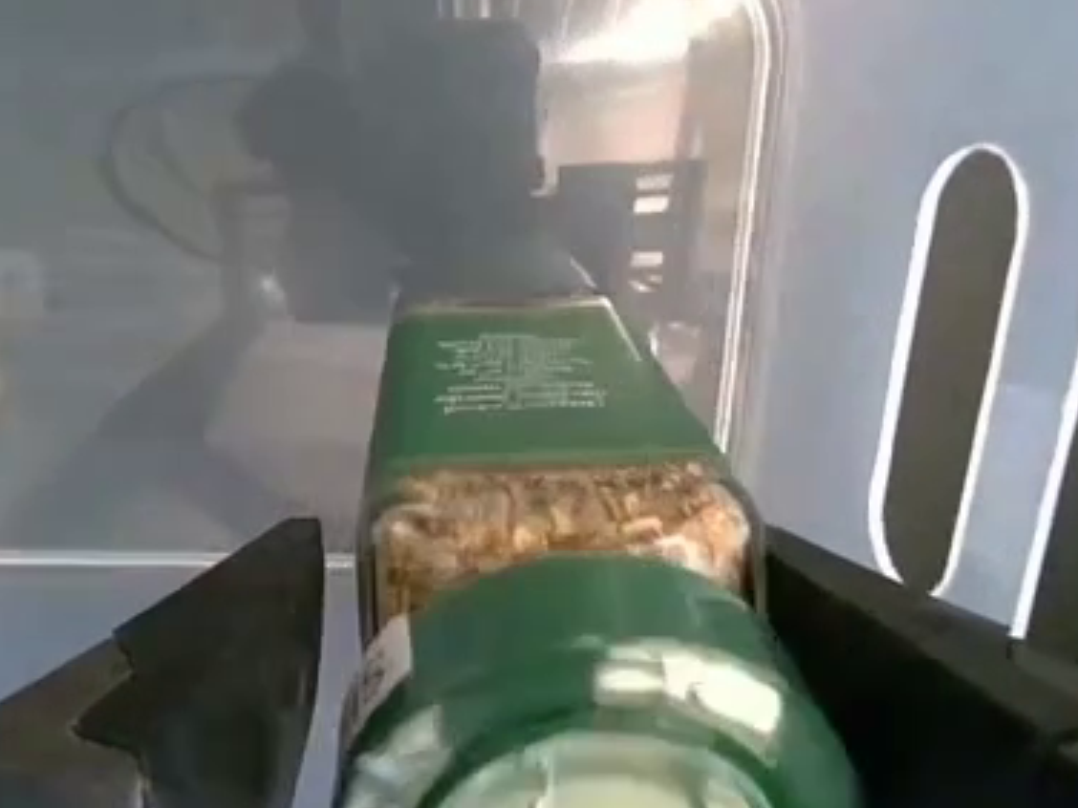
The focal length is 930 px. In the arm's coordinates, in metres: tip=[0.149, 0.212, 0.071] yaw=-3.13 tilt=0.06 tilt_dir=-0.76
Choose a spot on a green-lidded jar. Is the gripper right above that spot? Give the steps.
Green-lidded jar: at (563, 712)
Spot straight below the gripper: (537, 559)
Error right in the picture ≈ 0.000 m
Error up in the picture ≈ 0.008 m (as if seen from straight overhead; perspective puts the point's pixel below the landing spot)
Picture right, in the arm's axes = (cos(yaw), sin(yaw)) = (cos(-3.13), sin(-3.13)) = (-1.000, -0.012)
Picture up, in the arm's axes = (-sin(yaw), cos(yaw)) = (0.012, -1.000)
Move = error right × picture right + error up × picture up = 0.000 × (-1.000, -0.012) + 0.008 × (0.012, -1.000) = (0.000, -0.008) m
Target = tip + move = (0.149, 0.212) + (0.000, -0.008) = (0.149, 0.204) m
Length of the move = √(0.000² + (-0.008)²) = 0.008 m
Lined up (within 0.02 m)? 0.008 < 0.02, so yes
